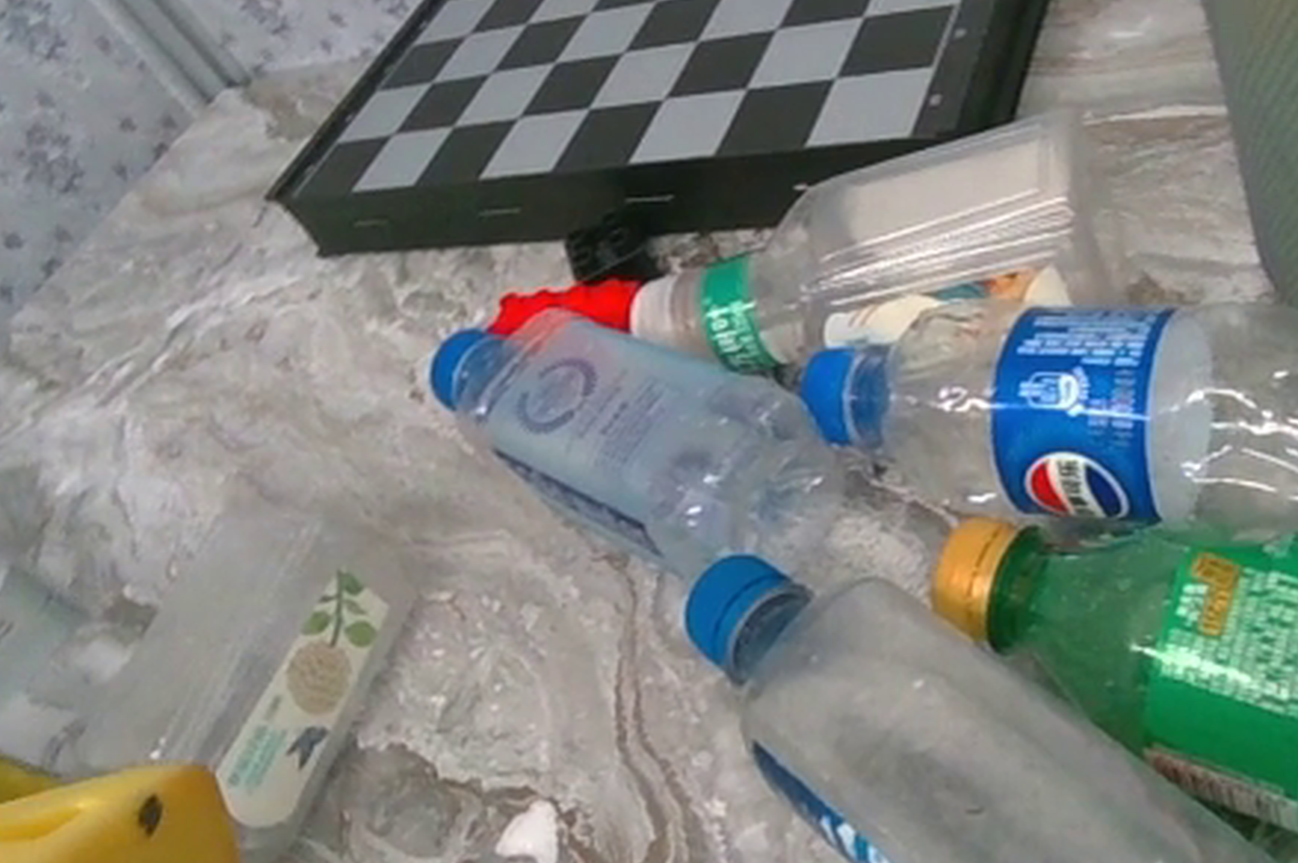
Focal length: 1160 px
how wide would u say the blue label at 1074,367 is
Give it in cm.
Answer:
Approx. 3.8 cm.
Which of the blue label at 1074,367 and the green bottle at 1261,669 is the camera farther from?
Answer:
The blue label.
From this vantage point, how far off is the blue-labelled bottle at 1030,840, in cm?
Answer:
Approx. 22.2 cm.
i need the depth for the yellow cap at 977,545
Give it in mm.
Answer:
Approx. 281 mm.
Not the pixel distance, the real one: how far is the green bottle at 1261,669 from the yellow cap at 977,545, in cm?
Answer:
Approx. 7.5 cm.
